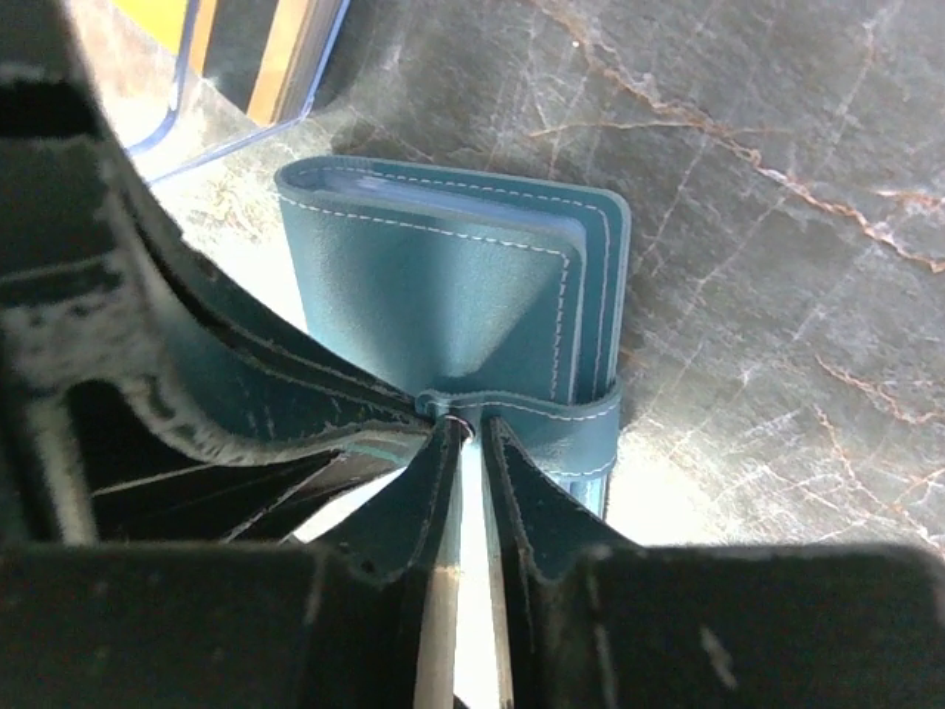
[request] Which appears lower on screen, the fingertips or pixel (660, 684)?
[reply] Pixel (660, 684)
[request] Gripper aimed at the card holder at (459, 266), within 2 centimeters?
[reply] No
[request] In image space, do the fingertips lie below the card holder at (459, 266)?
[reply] Yes
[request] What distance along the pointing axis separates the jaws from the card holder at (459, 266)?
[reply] Around 1.9 centimeters
